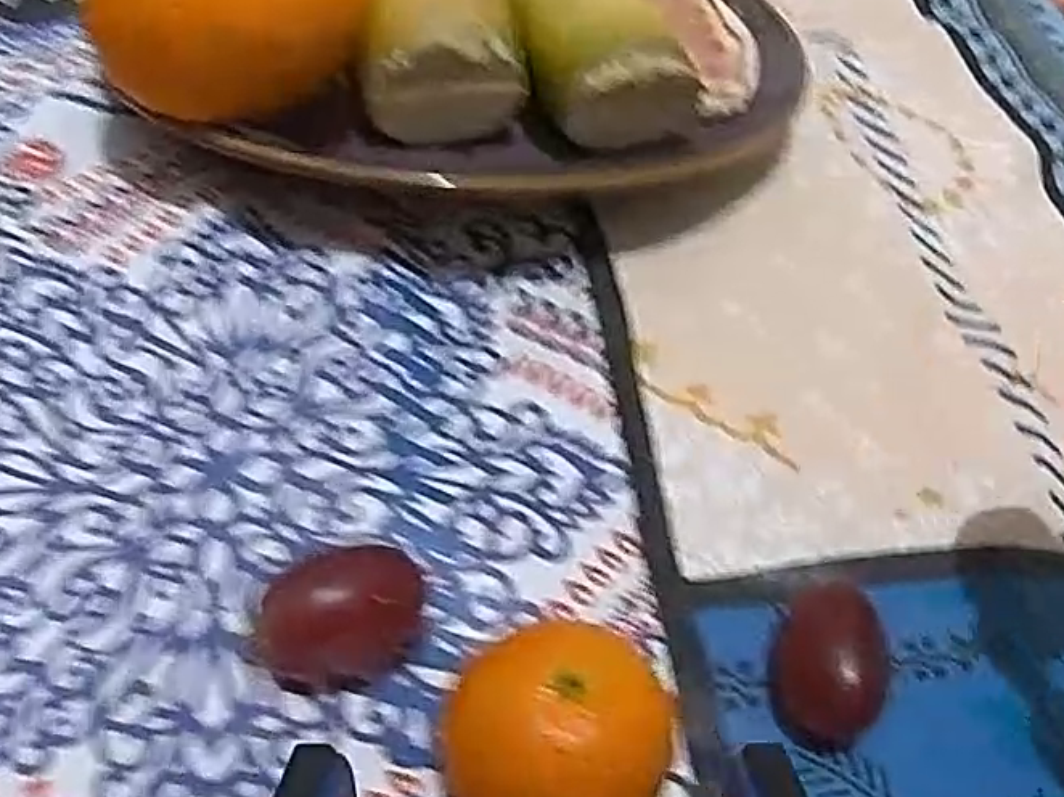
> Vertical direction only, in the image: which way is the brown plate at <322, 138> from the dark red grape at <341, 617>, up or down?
up
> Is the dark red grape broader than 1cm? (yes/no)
yes
